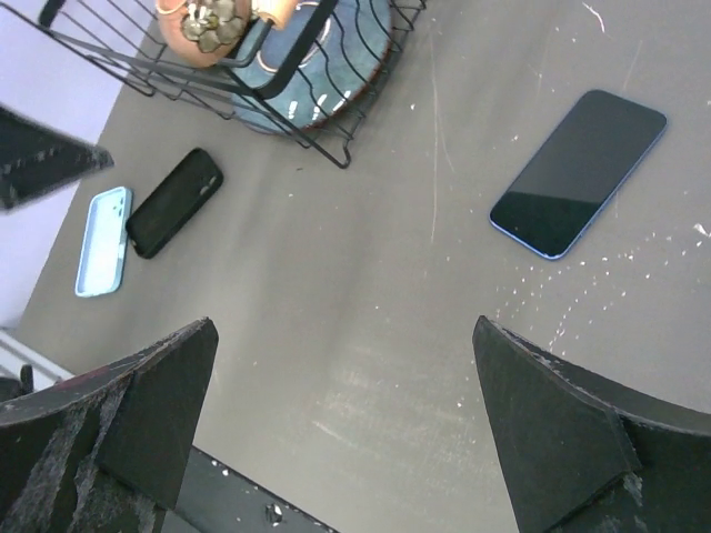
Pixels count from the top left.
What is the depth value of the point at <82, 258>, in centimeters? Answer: around 59.6 centimeters
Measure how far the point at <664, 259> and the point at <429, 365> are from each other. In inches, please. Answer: around 7.7 inches
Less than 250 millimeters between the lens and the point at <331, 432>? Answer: no
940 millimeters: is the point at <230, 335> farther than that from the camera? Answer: no
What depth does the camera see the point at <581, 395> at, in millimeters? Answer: around 85 millimeters
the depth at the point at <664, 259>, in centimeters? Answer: around 31.8 centimeters
